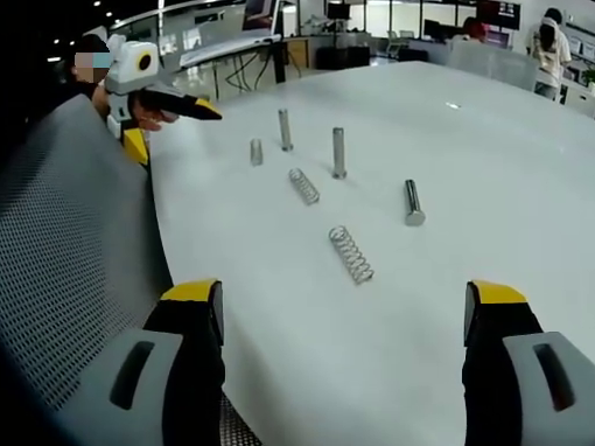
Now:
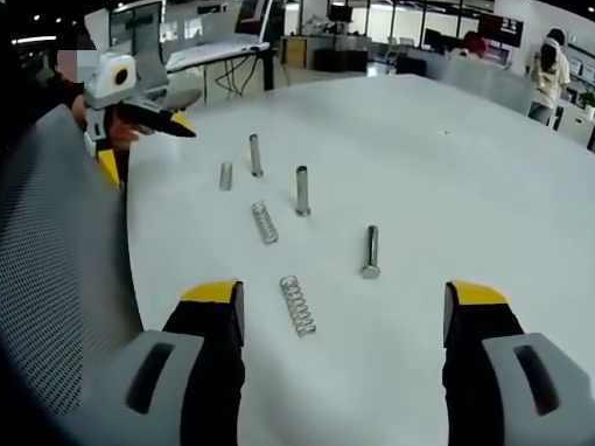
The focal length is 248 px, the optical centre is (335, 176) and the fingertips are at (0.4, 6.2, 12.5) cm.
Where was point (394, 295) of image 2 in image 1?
[440, 242]
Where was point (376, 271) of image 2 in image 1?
[421, 216]
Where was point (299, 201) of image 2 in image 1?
[335, 164]
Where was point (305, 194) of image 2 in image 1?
[341, 156]
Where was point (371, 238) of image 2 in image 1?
[410, 189]
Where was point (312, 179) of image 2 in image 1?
[346, 143]
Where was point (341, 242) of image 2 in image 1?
[381, 196]
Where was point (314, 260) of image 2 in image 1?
[359, 214]
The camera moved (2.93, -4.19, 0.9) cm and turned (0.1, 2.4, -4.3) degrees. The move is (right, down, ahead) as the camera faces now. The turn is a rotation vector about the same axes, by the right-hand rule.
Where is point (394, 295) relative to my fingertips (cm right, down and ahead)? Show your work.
In image 1: (440, 242)
Lens distortion: too large to triangulate
Depth by eye ≈ 19.5 cm
Right of the camera ≈ 5.2 cm
Down from the camera ≈ 10.4 cm
From the fingertips = (right, down, depth) - fingertips = (5.2, 10.4, 19.5) - (0.4, 6.2, 12.5) = (4.8, 4.2, 7.0) cm
Between the fingers? no
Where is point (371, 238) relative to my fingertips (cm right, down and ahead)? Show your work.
In image 1: (410, 189)
Lens distortion: small
Without the rotation = (410, 189) rotated by (-0.1, -2.4, 4.3) degrees = (398, 194)
Shift in y = 194 - 238 = -44 px
Pixels from centre = 194 - 176 = 18 px
Depth = (focal length * move down - pixels from centre * move ahead) / shift = (248 * (-4.19) - 18 * 0.9) / (-44) = (-1039.12 - 16.2) / (-44) = -1055.32 / (-44) = 24.0 cm
Right of the camera ≈ 3.7 cm
Down from the camera ≈ 6.1 cm
From the fingertips = (right, down, depth) - fingertips = (3.7, 6.1, 24.0) - (0.4, 6.2, 12.5) = (3.3, -0.1, 11.5) cm
Between the fingers? no
